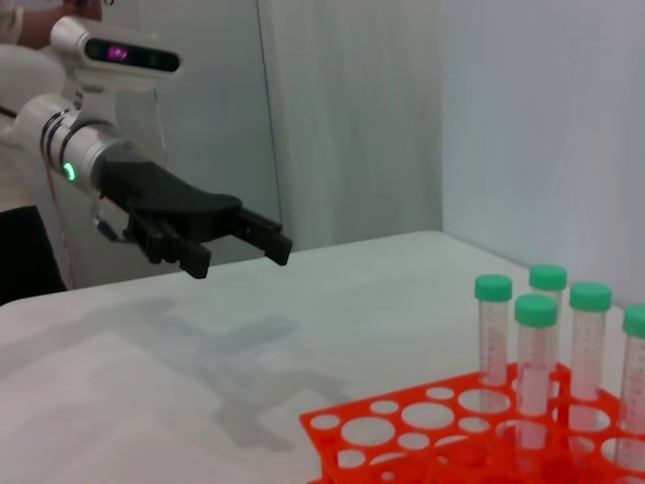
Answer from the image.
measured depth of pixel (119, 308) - 69 cm.
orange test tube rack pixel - (403, 425)
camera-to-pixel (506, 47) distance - 72 cm.
